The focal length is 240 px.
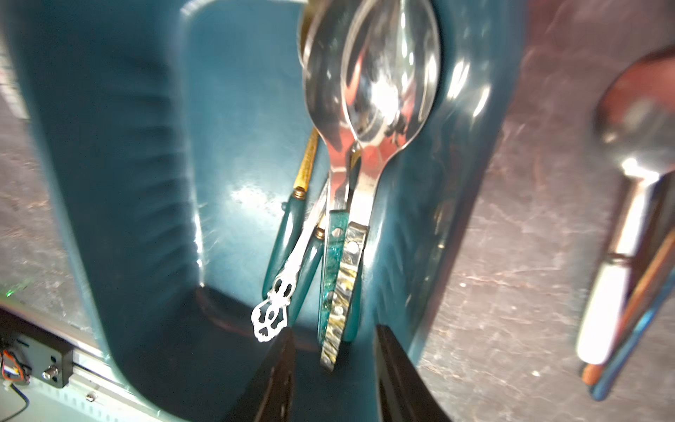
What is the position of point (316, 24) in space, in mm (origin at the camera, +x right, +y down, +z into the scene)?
(-7, -71, 99)

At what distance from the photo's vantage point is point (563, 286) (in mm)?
152

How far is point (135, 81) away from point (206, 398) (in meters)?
0.177

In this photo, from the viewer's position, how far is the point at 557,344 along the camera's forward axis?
0.552ft

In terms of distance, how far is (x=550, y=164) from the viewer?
129 mm

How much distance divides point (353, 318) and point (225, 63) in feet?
0.555

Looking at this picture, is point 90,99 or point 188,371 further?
point 188,371

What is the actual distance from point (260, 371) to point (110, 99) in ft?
0.422

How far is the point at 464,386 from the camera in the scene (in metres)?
0.195

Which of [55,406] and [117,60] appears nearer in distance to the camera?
[117,60]

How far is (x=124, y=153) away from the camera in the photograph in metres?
0.119

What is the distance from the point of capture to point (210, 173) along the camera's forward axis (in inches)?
6.18

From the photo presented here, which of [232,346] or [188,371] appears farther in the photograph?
[232,346]

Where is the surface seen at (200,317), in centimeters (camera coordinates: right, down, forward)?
(-10.3, 8.0, 18.5)

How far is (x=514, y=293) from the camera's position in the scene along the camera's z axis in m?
0.159

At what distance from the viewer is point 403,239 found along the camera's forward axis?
13.7cm

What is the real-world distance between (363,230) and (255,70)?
0.102m
